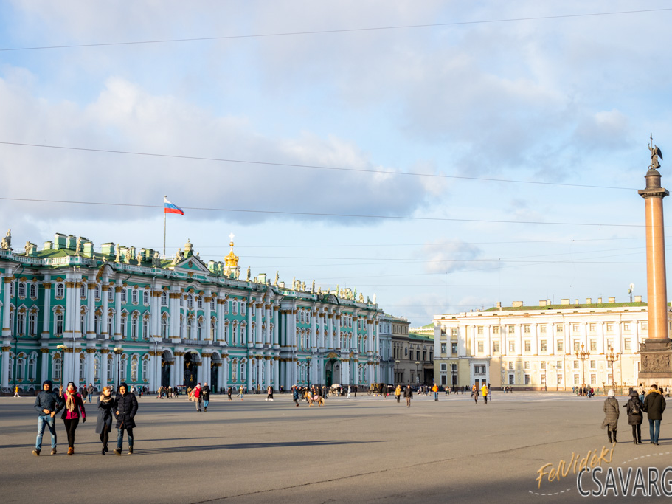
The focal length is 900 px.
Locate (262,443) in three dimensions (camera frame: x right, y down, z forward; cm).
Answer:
(-196, 509, 2376)

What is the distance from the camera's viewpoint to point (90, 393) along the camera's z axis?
62300 mm

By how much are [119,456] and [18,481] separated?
172 inches

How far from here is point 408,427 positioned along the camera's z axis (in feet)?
102

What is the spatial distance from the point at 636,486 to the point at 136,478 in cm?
864

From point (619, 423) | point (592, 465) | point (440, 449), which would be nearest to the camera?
point (592, 465)

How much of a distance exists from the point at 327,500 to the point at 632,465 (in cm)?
758

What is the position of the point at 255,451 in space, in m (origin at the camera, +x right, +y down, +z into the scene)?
(-1.91, 4.74, 21.26)

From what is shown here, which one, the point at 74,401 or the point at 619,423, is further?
the point at 619,423

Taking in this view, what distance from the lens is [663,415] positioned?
127 ft

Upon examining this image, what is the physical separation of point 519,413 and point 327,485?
1124 inches

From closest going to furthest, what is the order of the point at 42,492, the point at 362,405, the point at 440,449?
the point at 42,492, the point at 440,449, the point at 362,405

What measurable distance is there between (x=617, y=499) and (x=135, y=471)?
28.7 feet

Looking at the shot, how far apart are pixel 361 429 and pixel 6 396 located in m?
55.0

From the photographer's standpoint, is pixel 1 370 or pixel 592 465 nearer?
pixel 592 465

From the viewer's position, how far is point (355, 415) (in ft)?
134

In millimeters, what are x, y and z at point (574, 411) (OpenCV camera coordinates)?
(11899, 7957, 44684)

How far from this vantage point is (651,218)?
203ft

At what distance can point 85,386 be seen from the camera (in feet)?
253

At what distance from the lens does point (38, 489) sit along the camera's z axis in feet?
47.7

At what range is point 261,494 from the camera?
557 inches

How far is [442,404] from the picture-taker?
58.9m

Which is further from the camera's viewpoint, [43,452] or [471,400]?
[471,400]
